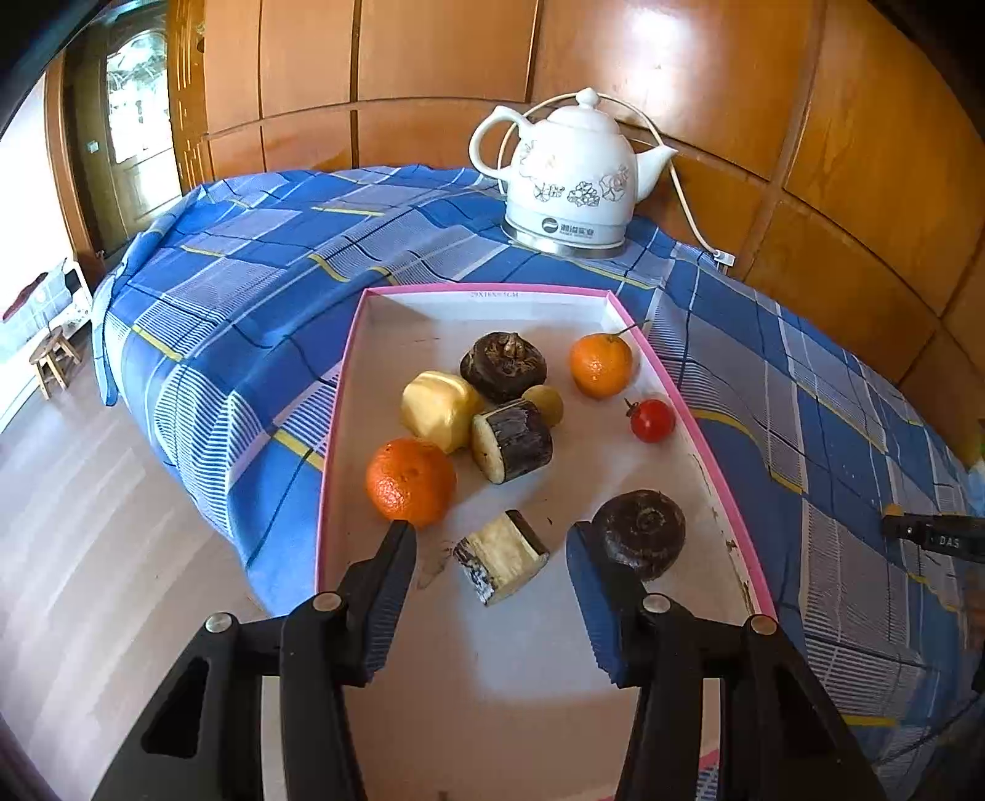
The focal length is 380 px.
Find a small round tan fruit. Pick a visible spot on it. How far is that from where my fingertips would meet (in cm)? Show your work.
Where the fingertips would meet: pixel (488, 528), depth ~ 13.1 cm
Small round tan fruit: pixel (548, 402), depth ~ 20.3 cm
Ahead = object depth - fingertip depth = 20.3 - 13.1 = 7.2 cm
Right of the fingertips ~ 3.2 cm
Down from the fingertips ~ -5.0 cm
Straight-line distance = sqrt(ahead**2 + right**2 + down**2) = sqrt(7.2**2 + 3.2**2 + (-5.0)**2) = 9.3 cm
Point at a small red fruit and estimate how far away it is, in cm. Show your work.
Pixel: (651, 418)
Opposite edges: (649, 398), (653, 442)
Apparent size = sqrt((653 - 649)**2 + (442 - 398)**2) = 44 px
Physical size ~ 2.5 cm
Distance from the camera = focal length * physical size / apparent size = 380 * 2.5 / 44 = 21.6 cm
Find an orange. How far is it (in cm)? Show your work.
Pixel: (412, 479)
Opposite edges: (366, 469), (454, 492)
Apparent size = sqrt((454 - 366)**2 + (492 - 469)**2) = 91 px
Physical size ~ 3.8 cm
Distance from the camera = focal length * physical size / apparent size = 380 * 3.8 / 91 = 15.9 cm
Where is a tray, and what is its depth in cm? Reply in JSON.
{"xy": [494, 702], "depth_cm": 12.3}
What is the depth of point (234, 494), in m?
0.17
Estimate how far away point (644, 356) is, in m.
0.23
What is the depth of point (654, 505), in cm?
15.9
